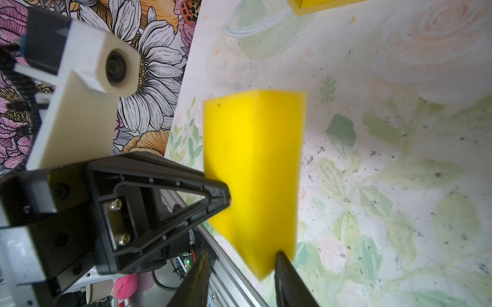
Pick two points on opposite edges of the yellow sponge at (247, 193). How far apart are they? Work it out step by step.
Physical span ≈ 8.6 cm
Edge pixels: (243, 259), (255, 90)
Span in pixels = √((255 - 243)² + (259 - 90)²) = 169 px
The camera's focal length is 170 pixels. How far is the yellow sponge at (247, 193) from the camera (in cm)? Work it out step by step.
Distance from the camera = focal length × physical span / span in pixels = 170 × 8.6 / 169 = 8.7 cm
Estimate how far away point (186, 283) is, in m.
0.070
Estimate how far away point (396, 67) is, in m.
0.185
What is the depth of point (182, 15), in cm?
51.7
